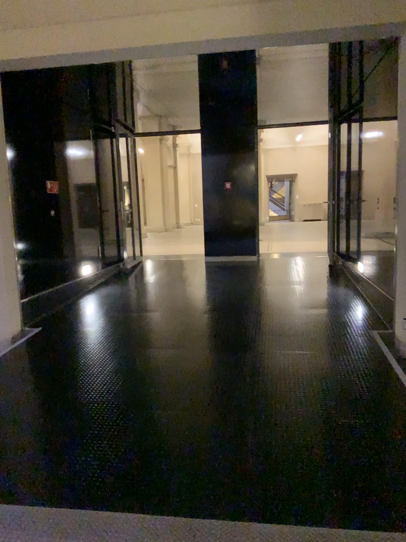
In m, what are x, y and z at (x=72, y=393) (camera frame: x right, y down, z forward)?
(-0.99, 0.98, 3.42)

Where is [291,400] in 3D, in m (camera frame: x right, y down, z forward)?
(0.63, 0.95, 3.17)

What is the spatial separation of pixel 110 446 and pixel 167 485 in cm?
55

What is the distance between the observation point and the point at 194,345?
13.9ft

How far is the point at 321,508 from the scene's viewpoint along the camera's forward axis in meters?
2.16

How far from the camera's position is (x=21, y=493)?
2.35 meters

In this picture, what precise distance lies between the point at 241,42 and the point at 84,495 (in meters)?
3.79

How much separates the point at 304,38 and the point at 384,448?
3.43 metres

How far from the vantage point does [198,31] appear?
13.5ft

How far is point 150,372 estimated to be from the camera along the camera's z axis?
374 centimetres

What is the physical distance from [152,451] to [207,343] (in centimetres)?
166

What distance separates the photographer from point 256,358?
154 inches

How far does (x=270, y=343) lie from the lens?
415 cm

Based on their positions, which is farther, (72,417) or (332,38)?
(332,38)

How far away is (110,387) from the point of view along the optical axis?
353cm

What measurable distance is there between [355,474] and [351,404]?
75 cm

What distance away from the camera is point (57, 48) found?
433 centimetres

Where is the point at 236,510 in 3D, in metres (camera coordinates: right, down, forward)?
(0.16, 1.16, 2.13)

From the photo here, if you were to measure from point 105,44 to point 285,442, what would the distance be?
3.80 meters
